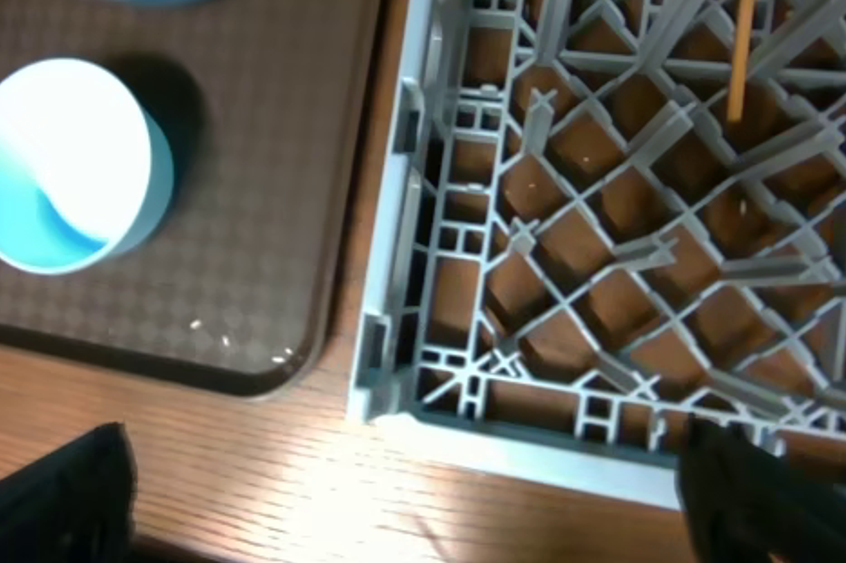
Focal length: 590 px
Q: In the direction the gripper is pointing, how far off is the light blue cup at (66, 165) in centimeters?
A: roughly 28.3 centimetres
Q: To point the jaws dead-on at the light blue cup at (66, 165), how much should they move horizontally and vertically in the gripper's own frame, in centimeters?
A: 20.7 centimetres to the left, then 2.9 centimetres down
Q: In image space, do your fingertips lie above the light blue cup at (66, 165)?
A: no
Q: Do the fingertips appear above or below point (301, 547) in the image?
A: above
